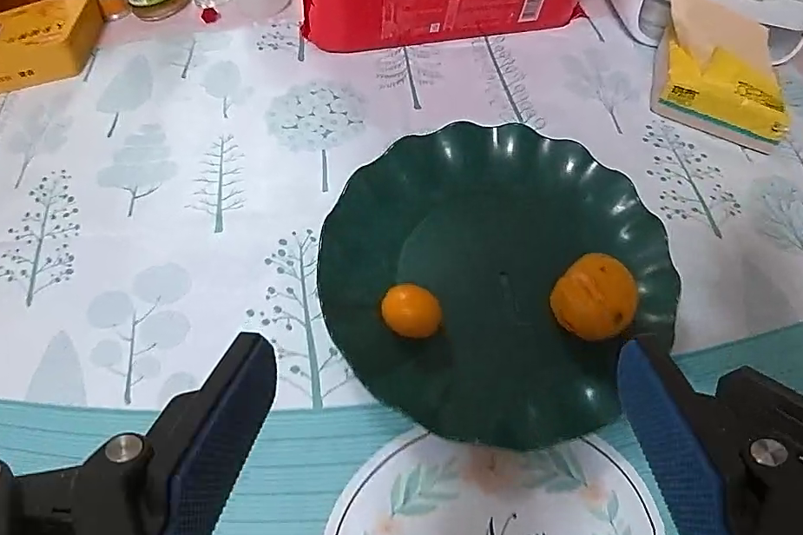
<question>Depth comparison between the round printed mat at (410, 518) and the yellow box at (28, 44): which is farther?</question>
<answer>The yellow box</answer>
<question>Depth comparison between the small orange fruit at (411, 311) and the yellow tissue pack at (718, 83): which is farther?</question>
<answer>The yellow tissue pack</answer>
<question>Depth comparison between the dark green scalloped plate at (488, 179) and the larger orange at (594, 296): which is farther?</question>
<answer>The dark green scalloped plate</answer>
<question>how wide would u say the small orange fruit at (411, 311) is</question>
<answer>3.6 centimeters</answer>
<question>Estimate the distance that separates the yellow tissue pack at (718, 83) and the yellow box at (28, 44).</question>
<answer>67.0 centimeters</answer>
